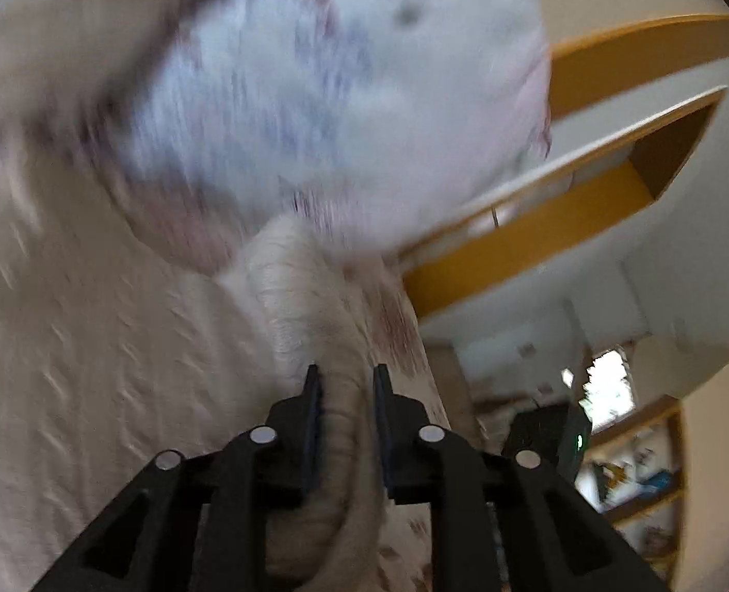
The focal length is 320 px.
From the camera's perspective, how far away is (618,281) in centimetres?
267.6

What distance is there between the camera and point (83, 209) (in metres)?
0.121

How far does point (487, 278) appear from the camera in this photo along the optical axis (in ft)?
5.154

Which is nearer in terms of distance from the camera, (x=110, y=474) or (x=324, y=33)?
(x=110, y=474)

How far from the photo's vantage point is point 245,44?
0.137 m

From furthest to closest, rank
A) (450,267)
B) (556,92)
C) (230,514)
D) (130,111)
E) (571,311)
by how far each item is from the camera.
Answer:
(571,311) → (450,267) → (556,92) → (130,111) → (230,514)

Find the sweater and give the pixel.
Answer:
[295,291]

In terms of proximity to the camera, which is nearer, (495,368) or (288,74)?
(288,74)

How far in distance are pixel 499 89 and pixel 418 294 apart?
1.516 meters

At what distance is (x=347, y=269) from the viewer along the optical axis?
0.425 meters

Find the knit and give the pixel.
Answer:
(68, 373)

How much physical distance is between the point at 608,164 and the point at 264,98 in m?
1.878

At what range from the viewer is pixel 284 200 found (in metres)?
0.258

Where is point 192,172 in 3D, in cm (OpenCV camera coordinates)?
(-12.1, -8.9, 18.9)

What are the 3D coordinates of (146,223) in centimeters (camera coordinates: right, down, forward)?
(-15.0, -5.1, 17.7)

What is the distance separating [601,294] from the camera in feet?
9.128

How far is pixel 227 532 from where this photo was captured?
4.4 cm

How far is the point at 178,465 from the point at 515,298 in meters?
3.292

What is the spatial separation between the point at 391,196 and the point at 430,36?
16.2 cm
